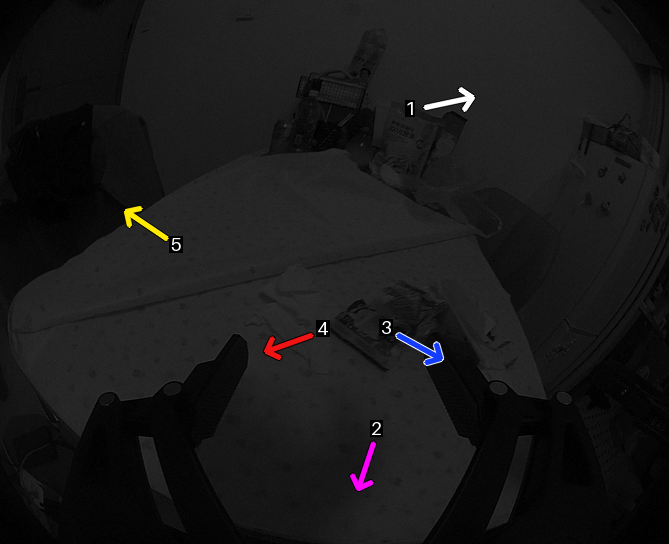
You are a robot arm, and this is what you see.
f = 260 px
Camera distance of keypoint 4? About 218 mm.
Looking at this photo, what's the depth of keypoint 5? About 406 mm.
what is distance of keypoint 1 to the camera About 821 mm.
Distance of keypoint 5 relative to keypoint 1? About 1290 mm.
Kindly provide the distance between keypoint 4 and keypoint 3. About 167 mm.
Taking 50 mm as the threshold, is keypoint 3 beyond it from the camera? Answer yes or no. Yes.
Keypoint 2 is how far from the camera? About 138 mm.
